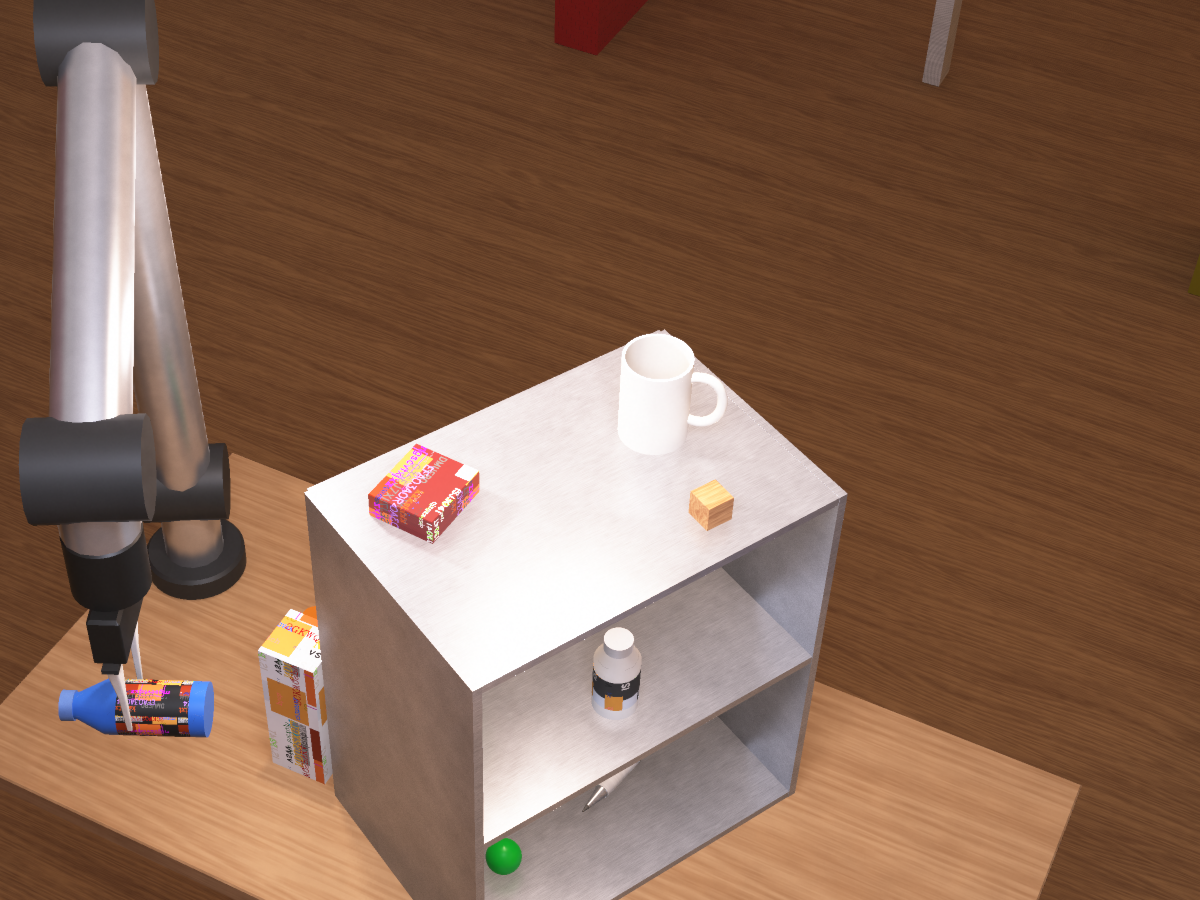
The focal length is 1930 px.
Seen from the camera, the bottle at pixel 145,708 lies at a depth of 6.1 feet.
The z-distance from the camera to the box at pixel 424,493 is 6.0 feet.
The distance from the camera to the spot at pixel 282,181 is 13.7 feet.
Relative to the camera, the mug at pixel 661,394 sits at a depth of 6.1 feet.
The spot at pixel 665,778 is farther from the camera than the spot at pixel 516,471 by 1.1 feet.
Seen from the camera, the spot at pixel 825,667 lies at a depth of 10.6 feet.
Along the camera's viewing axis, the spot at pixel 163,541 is 8.0 feet out.
